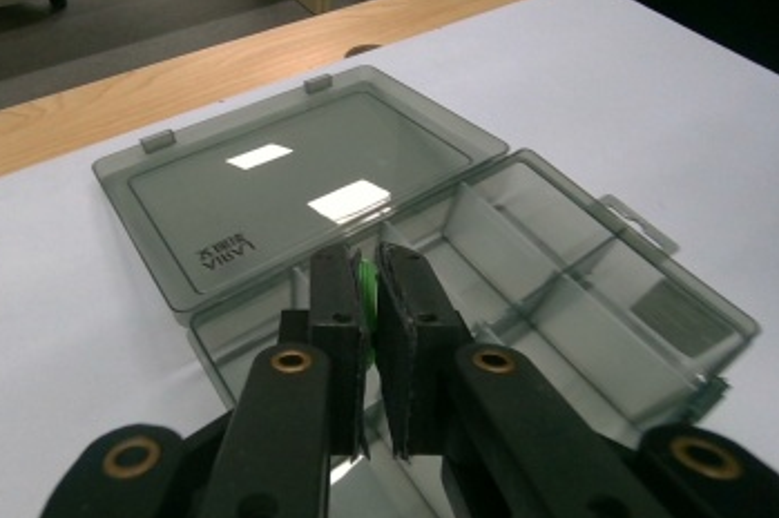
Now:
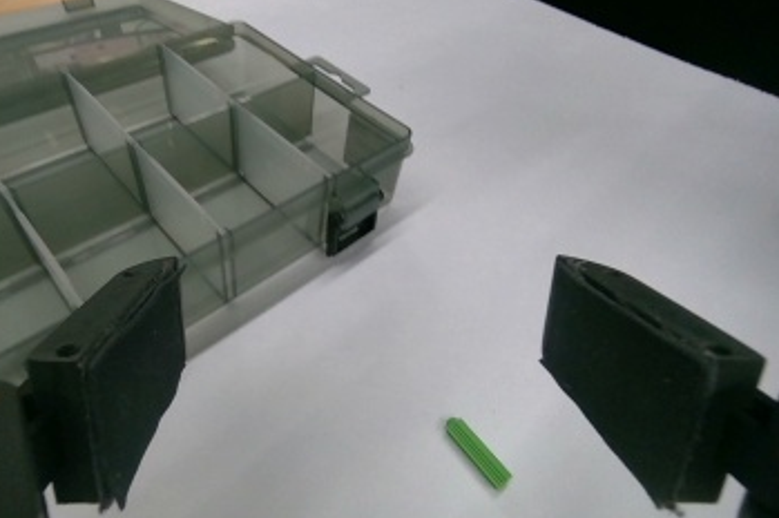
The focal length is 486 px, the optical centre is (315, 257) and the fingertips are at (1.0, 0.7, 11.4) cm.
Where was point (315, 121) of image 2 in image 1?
[603, 266]
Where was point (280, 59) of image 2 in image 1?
[571, 197]
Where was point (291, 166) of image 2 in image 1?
[636, 358]
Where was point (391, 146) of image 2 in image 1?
[728, 334]
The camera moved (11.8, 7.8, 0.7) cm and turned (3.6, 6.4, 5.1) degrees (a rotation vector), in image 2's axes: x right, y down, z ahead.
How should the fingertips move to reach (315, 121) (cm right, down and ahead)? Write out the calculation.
Same point in image 1: (603, 266)
Lens distortion: small
Without the rotation = (603, 266) rotated by (-3.6, -6.4, -5.1) degrees = (535, 273)
Parallax in x = 535 - 315 = 220 px
Pixels from centre = 535 - 315 = 220 px
Depth = (focal length · move right - pixels from centre · move ahead) / parallax = (486 · 11.8 - 220 · 0.7) / 220 = (5734.8 - 154) / 220 = 5580.8 / 220 = 25.4 cm
Right of the camera = (x - centre x) · depth / focal length = (315 - 315) · 25.4 / 486 = 0.0 cm
Down from the camera = (y - centre y) · depth / focal length = (121 - 257) · 25.4 / 486 = -7.1 cm
From the fingertips = (right, down, depth) - fingertips = (0.0, -7.1, 25.4) - (1.0, 0.7, 11.4) = (-1.0, -7.8, 14.0) cm
Between the fingers? no
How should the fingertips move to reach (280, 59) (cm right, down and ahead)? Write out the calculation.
Same point in image 1: (571, 197)
Lens distortion: small
Without the rotation = (571, 197) rotated by (-3.6, -6.4, -5.1) degrees = (499, 211)
Parallax in x = 499 - 280 = 219 px
Pixels from centre = 499 - 315 = 184 px
Depth = (focal length · move right - pixels from centre · move ahead) / parallax = (486 · 11.8 - 184 · 0.7) / 219 = (5734.8 - 128.8) / 219 = 5606 / 219 = 25.6 cm
Right of the camera = (x - centre x) · depth / focal length = (280 - 315) · 25.6 / 486 = -1.8 cm
Down from the camera = (y - centre y) · depth / focal length = (59 - 257) · 25.6 / 486 = -10.4 cm
From the fingertips = (right, down, depth) - fingertips = (-1.8, -10.4, 25.6) - (1.0, 0.7, 11.4) = (-2.8, -11.1, 14.2) cm
Between the fingers? no
